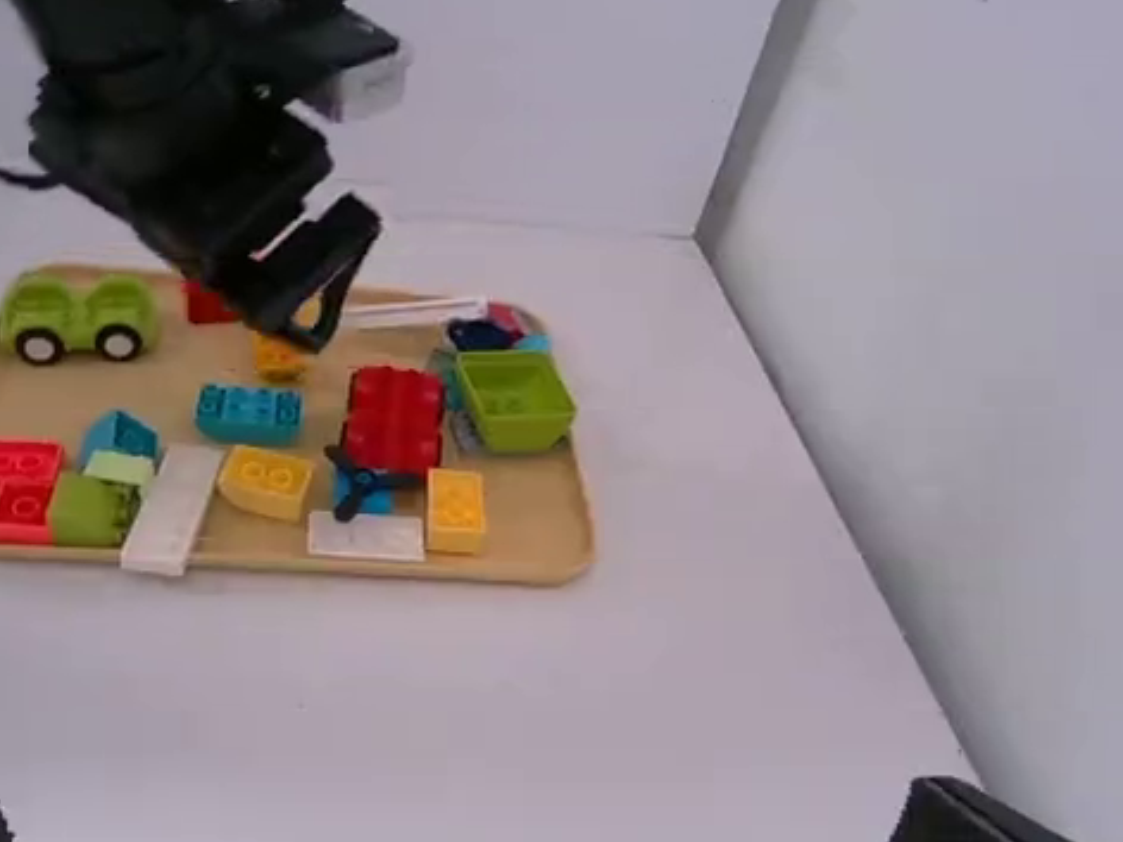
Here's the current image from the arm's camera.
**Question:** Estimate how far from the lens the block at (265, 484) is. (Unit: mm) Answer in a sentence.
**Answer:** The distance from the camera to the block at (265, 484) is 529 millimetres.

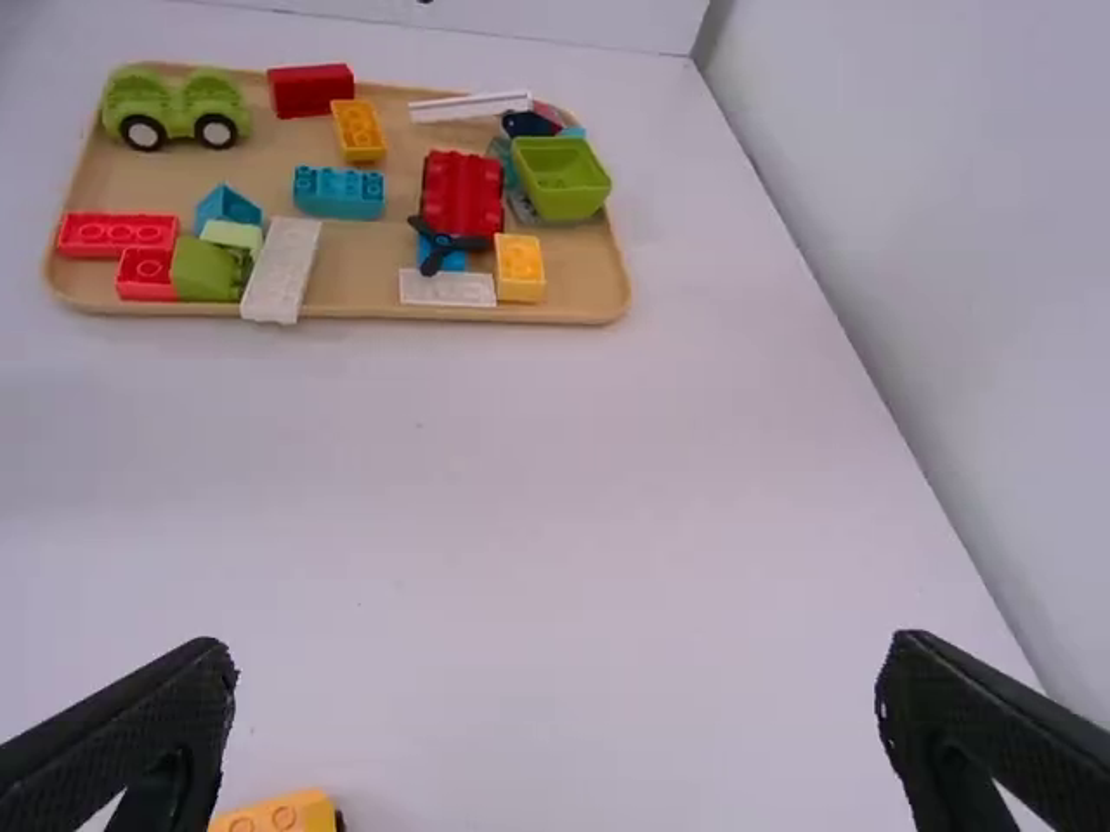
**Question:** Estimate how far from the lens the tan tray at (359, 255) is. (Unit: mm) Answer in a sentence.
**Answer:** The distance from the camera to the tan tray at (359, 255) is 478 millimetres.

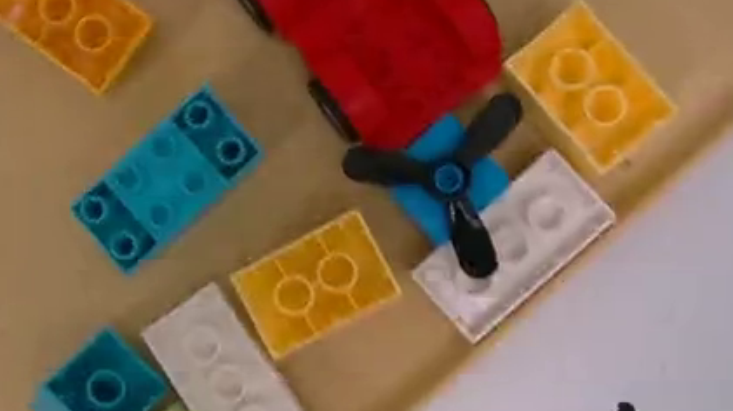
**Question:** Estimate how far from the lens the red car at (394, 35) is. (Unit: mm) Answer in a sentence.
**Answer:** The distance from the camera to the red car at (394, 35) is 220 millimetres.

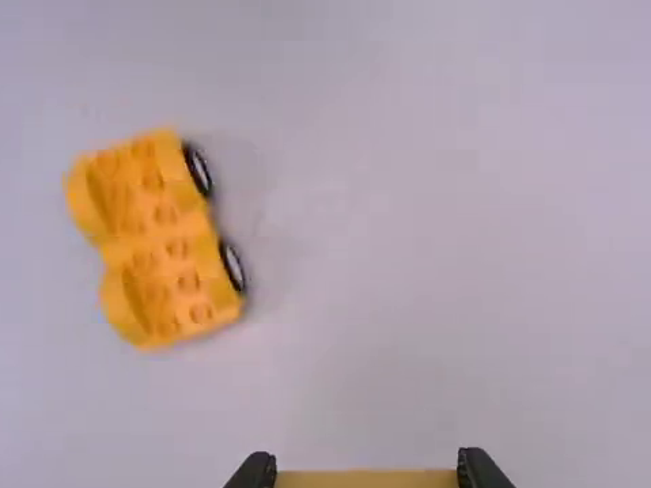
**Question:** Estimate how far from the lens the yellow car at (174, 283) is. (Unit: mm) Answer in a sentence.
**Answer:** The distance from the camera to the yellow car at (174, 283) is 233 millimetres.

